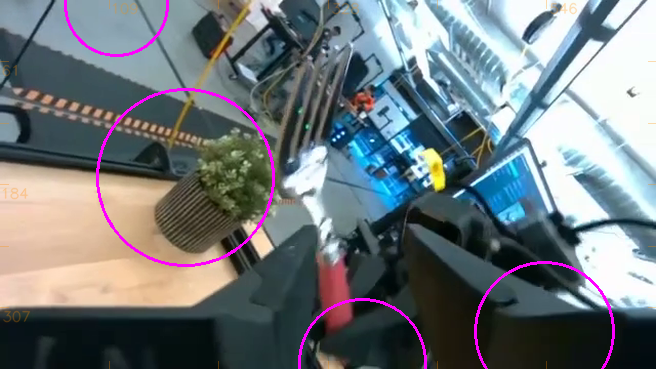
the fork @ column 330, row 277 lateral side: Left.
